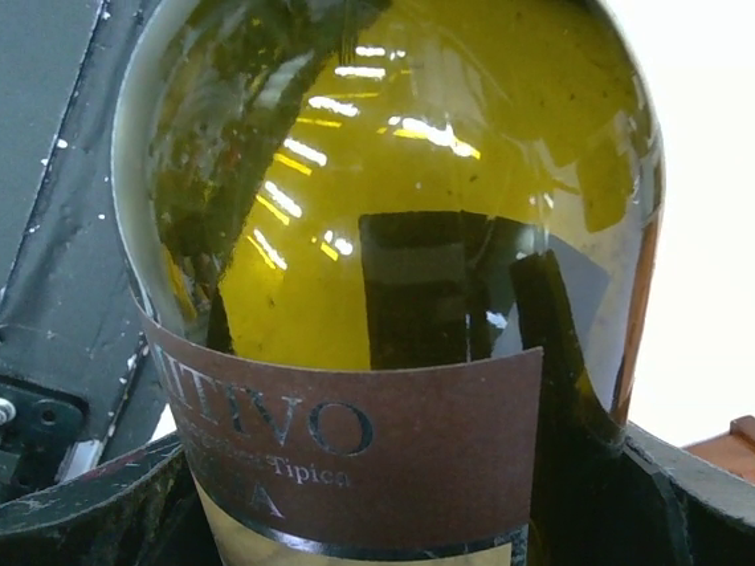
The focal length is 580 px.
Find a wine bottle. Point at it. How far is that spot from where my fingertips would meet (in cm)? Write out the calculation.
Where the fingertips would meet: at (418, 401), depth ≈ 14.9 cm
Wine bottle: at (388, 155), depth ≈ 6.3 cm
Forward = object depth - fingertip depth = 6.3 - 14.9 = -8.6 cm
Right of the fingertips ≈ -0.1 cm
Down from the fingertips ≈ -3.9 cm
Total distance = sqrt(forward^2 + right^2 + down^2) = sqrt((-8.6)^2 + (-0.1)^2 + (-3.9)^2) = 9.4 cm
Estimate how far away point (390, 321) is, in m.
0.063
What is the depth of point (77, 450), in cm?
29.3
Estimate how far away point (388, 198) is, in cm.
6.3
